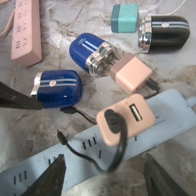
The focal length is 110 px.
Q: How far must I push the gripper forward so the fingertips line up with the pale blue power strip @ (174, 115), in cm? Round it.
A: 3
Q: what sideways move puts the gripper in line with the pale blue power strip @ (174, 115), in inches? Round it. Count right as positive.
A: 3
